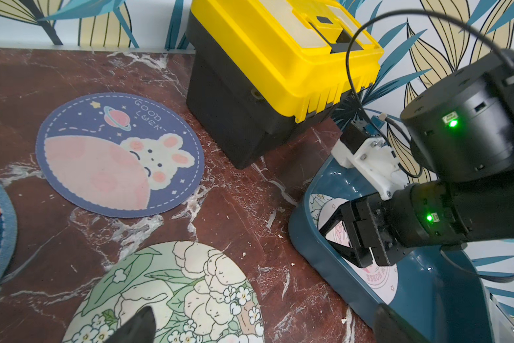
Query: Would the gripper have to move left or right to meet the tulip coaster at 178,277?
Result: left
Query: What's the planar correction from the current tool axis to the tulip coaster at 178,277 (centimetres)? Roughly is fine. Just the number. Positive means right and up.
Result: (-9, -10)
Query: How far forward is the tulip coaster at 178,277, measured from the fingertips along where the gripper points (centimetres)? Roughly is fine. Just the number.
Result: 11
